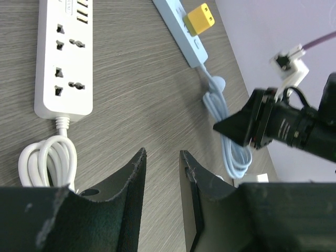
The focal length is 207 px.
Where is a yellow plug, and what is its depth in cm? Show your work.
Location: (199, 18)
Opposite edges: (187, 28), (210, 12)
Size in pixels = √((210 - 187)² + (28 - 12)²) = 28 px
Real size ≈ 5.1 cm
Depth = focal length × real size / size in pixels = 207 × 5.1 / 28 = 37.7 cm
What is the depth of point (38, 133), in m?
0.210
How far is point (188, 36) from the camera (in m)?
0.400
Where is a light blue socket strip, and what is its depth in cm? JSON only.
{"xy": [181, 32], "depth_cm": 39.4}
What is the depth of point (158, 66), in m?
0.360
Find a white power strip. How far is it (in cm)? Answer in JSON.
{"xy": [63, 52], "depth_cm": 21.3}
